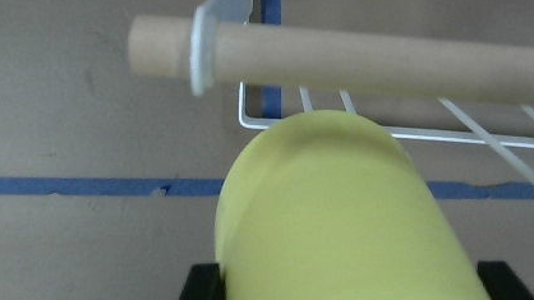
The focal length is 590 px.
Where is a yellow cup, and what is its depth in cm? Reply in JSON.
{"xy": [354, 285], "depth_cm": 11.4}
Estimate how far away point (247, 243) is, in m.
0.14
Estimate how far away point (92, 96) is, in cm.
30.6
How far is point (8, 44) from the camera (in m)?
0.30
